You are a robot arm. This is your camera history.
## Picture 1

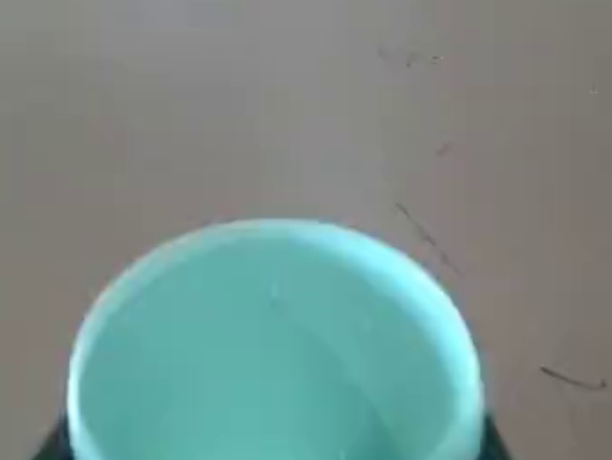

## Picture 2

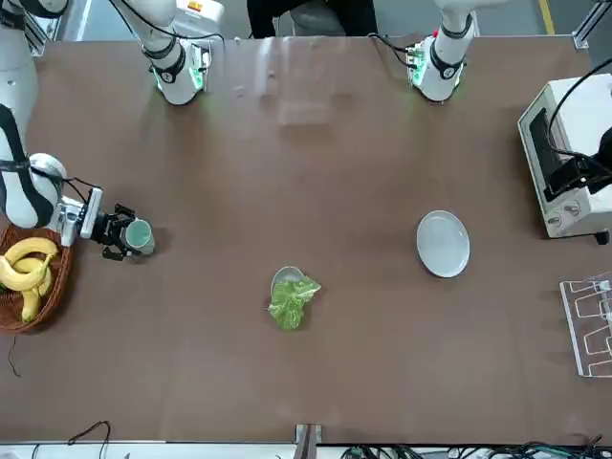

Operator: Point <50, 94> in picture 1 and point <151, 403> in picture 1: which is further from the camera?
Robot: point <50, 94> in picture 1
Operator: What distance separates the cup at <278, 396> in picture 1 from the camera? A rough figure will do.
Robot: 16 centimeters
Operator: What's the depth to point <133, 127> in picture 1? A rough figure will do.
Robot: 32 centimeters
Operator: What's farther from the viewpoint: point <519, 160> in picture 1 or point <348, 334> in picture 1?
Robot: point <519, 160> in picture 1
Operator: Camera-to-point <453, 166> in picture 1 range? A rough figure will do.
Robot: 31 centimeters
